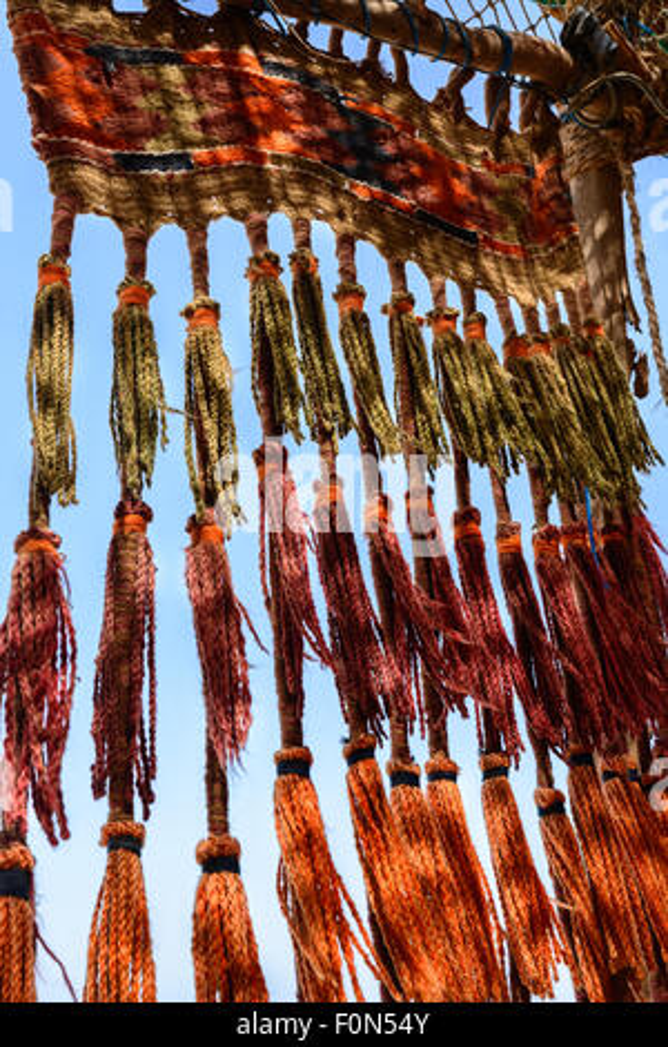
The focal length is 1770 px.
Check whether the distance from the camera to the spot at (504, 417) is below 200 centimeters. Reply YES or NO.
YES.
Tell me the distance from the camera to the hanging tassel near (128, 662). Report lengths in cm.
Estimated at 104.2 centimeters.
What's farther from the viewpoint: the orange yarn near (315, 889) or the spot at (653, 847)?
The spot at (653, 847) lies farther out.
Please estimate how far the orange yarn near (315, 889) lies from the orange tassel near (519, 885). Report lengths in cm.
Approximately 17.9 centimeters.
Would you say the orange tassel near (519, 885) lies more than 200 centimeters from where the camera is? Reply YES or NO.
NO.
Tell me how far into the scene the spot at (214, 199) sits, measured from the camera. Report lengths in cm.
It's 120.8 centimeters away.
